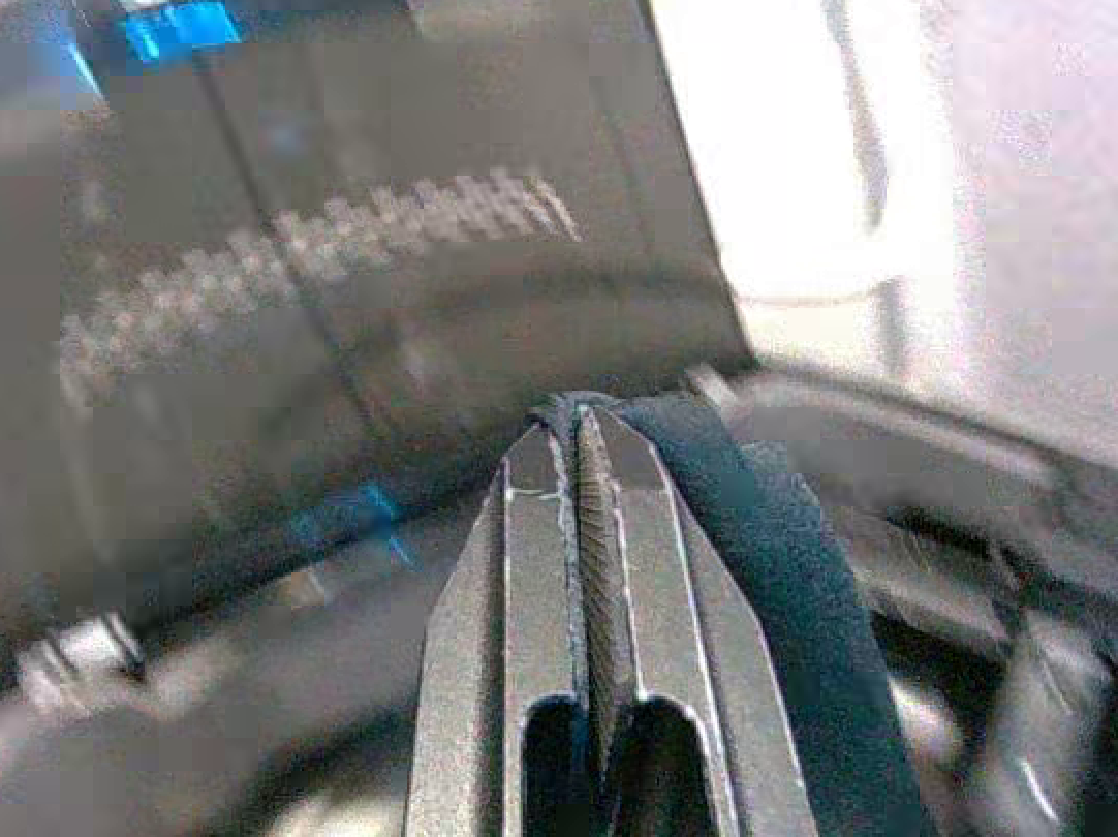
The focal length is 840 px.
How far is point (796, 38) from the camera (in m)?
0.694
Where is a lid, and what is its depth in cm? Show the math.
Pixel: (201, 280)
Edge pixels: (164, 4), (389, 521)
Size in the image = sqrt((389 - 164)^2 + (521 - 4)^2) = 564 px
Physical size ≈ 26.7 cm
Distance = focal length * physical size / size in the image = 840 * 26.7 / 564 = 39.8 cm
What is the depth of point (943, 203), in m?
0.763
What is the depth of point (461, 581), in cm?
8.1
